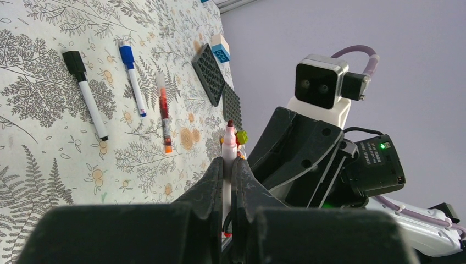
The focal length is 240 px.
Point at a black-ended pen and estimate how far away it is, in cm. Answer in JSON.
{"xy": [72, 56], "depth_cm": 25.5}
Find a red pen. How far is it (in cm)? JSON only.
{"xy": [160, 76], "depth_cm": 41.4}
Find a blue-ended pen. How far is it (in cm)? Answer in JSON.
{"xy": [125, 48], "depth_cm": 33.6}
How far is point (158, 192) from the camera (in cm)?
36.0
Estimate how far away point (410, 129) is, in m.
0.702
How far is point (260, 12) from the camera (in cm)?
84.7
